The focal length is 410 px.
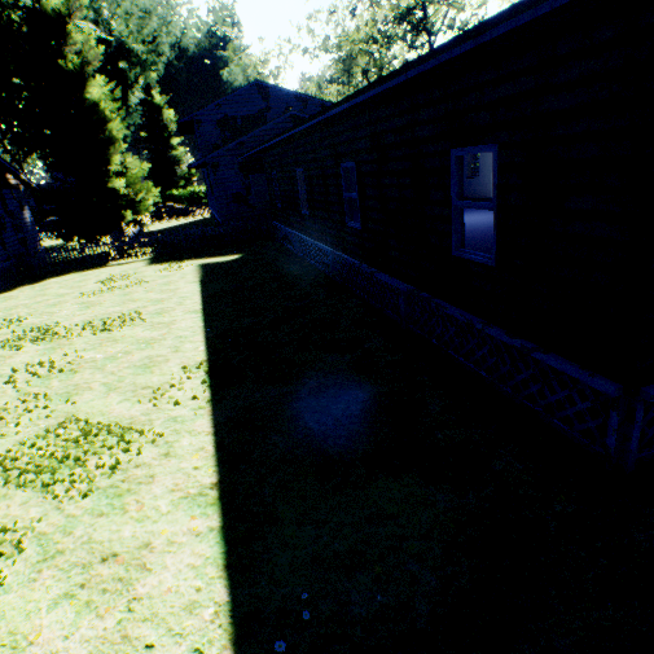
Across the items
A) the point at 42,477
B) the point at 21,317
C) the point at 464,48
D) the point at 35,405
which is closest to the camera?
the point at 464,48

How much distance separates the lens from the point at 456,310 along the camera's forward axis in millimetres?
6857

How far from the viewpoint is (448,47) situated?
3.76 metres

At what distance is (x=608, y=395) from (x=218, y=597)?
4516 millimetres

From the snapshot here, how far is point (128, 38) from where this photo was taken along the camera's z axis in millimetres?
30492

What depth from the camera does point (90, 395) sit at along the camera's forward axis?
8.00 metres

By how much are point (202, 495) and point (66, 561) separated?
1489mm

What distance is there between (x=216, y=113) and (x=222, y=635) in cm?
3474

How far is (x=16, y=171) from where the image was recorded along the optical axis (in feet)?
73.0

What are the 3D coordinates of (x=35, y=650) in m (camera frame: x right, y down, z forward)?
(-2.52, 2.79, 3.62)

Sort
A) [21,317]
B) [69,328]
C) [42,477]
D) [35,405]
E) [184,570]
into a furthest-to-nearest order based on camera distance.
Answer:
[21,317], [69,328], [35,405], [42,477], [184,570]

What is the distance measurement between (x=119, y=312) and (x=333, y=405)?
9.55m

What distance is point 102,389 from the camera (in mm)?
8196

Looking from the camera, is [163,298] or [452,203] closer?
[452,203]

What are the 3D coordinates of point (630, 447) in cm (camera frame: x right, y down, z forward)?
(326, 128, 453)

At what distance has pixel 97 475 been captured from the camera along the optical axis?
5717mm

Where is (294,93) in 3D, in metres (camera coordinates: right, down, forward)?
(-2.54, -18.47, 32.24)

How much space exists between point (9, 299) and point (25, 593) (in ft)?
55.4

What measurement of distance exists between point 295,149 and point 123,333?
28.0 ft

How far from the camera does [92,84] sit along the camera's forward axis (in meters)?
22.4

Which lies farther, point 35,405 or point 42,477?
point 35,405

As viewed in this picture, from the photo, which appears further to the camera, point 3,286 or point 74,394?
point 3,286

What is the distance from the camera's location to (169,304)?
43.7 ft
